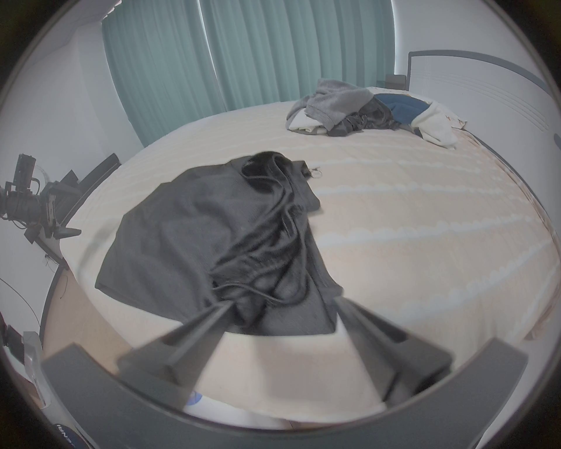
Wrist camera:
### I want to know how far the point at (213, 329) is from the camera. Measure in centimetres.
6.6

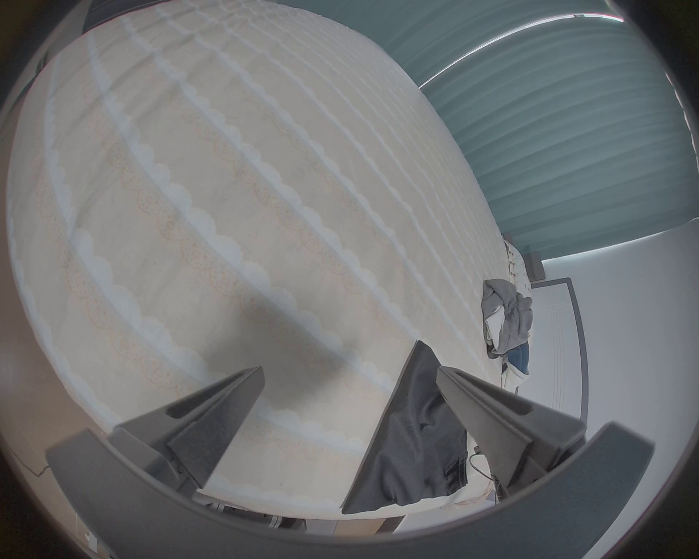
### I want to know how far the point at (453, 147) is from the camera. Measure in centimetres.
70.1

